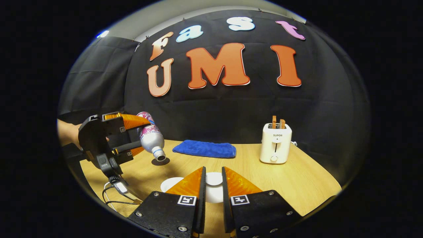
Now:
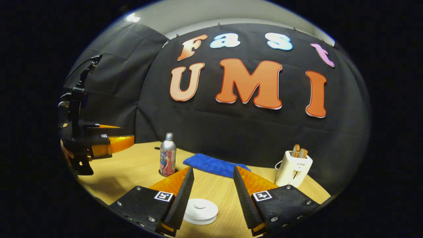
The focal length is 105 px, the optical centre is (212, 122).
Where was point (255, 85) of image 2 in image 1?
[220, 67]
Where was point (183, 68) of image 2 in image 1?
[156, 66]
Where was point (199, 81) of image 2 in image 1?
[171, 75]
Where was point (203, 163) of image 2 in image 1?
[190, 147]
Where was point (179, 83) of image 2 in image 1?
[156, 80]
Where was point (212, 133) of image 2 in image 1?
[193, 119]
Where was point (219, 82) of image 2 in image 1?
[188, 71]
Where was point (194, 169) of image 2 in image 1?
[183, 154]
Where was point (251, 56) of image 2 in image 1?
[214, 42]
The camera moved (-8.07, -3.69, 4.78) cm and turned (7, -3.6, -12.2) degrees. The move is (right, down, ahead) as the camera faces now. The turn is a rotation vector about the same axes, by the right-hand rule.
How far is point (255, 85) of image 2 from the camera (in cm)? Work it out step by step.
Same point in image 1: (220, 67)
Lens distortion: too large to triangulate
Depth by eye ≈ 49.3 cm
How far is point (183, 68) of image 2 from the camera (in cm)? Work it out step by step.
Same point in image 1: (156, 66)
Lens distortion: too large to triangulate
Depth by eye ≈ 68.7 cm
